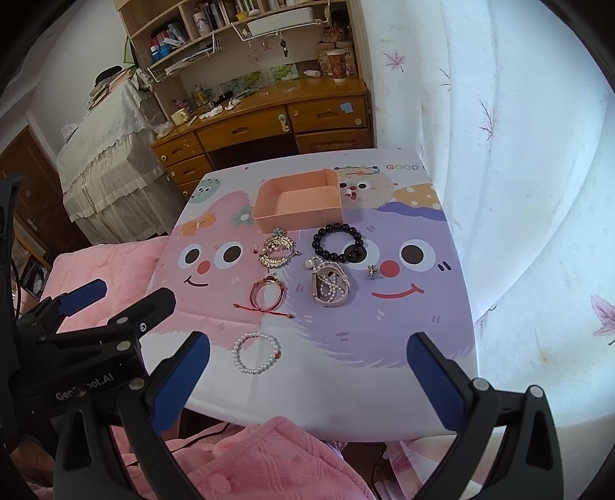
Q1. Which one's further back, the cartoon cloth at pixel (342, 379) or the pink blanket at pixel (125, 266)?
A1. Farther: the pink blanket

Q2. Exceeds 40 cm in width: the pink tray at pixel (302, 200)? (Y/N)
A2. N

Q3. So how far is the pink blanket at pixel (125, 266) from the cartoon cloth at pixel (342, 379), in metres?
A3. Estimated: 0.931 m.

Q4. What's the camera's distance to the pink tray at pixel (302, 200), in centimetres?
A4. Around 51.6 cm.

